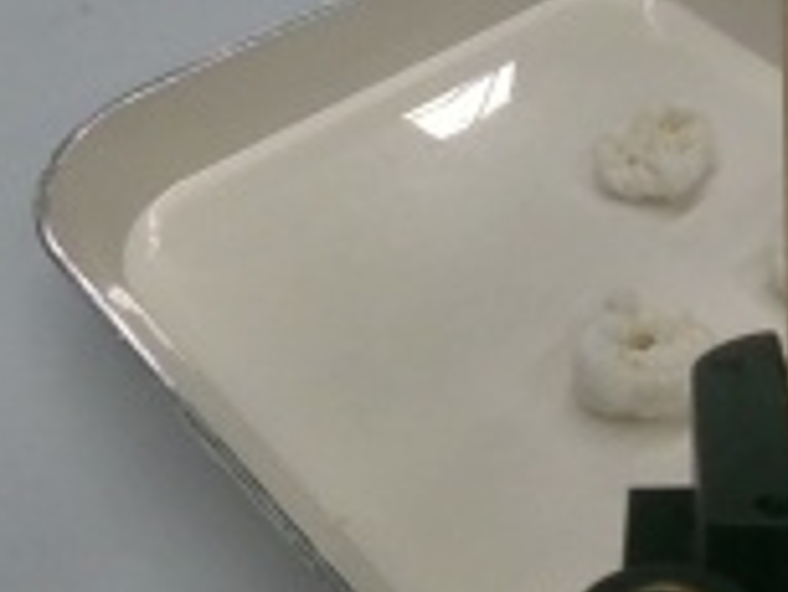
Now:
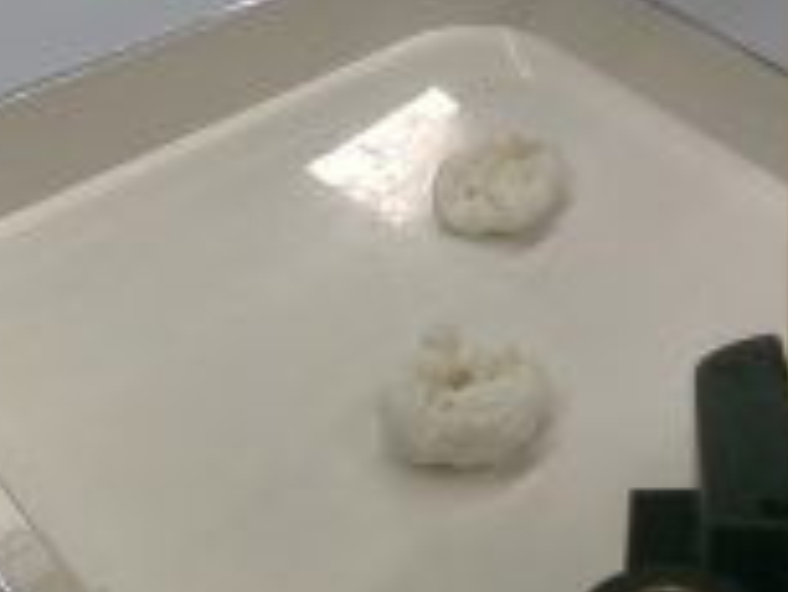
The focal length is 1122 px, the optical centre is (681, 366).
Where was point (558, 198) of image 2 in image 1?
[707, 166]
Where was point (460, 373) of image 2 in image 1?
[643, 335]
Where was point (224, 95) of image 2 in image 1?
[393, 53]
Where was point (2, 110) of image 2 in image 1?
[207, 70]
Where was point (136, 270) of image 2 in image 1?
[331, 223]
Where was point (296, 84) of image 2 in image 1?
[454, 43]
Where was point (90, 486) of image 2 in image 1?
[318, 424]
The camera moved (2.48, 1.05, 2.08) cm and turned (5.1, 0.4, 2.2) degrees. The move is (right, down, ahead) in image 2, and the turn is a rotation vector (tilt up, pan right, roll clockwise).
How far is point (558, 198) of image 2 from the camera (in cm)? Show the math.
Same point in image 1: (707, 166)
Lens distortion: small
Without the rotation = (707, 166) rotated by (-5.1, -0.4, -2.2) degrees = (693, 267)
Parallax in x = 693 − 558 = 135 px
Pixels from centre = 693 − 681 = 12 px
Depth = (focal length × move right − pixels from centre × move ahead) ÷ parallax = (1122 × 2.48 − 12 × 2.08) ÷ 135 = (2782.56 − 24.96) ÷ 135 = 2757.6 ÷ 135 = 20.4 cm
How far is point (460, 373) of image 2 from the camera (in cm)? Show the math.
Same point in image 1: (643, 335)
Lens distortion: small
Without the rotation = (643, 335) rotated by (-5.1, -0.4, -2.2) degrees = (636, 437)
Parallax in x = 636 − 460 = 176 px
Pixels from centre = 636 − 681 = -45 px
Depth = (focal length × move right − pixels from centre × move ahead) ÷ parallax = (1122 × 2.48 − (-45) × 2.08) ÷ 176 = (2782.56 − (-93.6)) ÷ 176 = 2876.16 ÷ 176 = 16.3 cm
